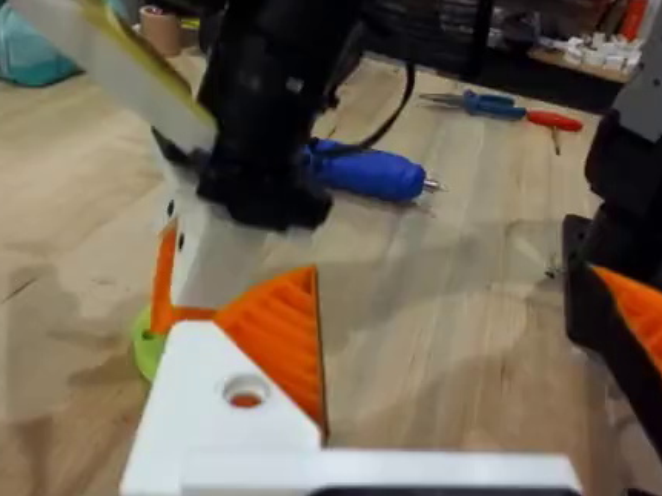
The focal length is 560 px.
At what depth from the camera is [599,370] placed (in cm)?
41.4

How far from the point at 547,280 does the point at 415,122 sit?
345 millimetres

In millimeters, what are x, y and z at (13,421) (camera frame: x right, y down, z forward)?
(-177, 97, 306)

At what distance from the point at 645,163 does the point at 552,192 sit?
25.2 cm

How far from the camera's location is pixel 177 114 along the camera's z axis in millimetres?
234

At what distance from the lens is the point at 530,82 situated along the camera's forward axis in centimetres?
134.1

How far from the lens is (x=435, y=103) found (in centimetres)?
84.9

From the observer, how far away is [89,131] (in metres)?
0.606

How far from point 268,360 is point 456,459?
6.1 centimetres

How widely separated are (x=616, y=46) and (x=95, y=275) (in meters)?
1.467

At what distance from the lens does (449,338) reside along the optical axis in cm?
41.8

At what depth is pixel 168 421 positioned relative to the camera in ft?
0.398

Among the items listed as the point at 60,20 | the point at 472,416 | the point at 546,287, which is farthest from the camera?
the point at 546,287

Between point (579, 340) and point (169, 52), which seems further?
point (169, 52)

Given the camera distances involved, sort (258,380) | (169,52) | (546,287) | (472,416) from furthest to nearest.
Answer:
(169,52) > (546,287) > (472,416) > (258,380)

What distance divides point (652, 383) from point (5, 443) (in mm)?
305

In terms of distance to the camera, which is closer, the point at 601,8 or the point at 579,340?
the point at 579,340

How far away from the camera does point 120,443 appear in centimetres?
30.6

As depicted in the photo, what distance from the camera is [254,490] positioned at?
99 millimetres

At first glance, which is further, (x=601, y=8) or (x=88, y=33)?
(x=601, y=8)

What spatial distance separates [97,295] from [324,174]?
0.257m

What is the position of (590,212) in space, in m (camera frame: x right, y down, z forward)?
(0.285, -0.039, 0.621)

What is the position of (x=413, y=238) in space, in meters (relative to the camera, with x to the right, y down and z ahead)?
(0.077, -0.009, 0.525)
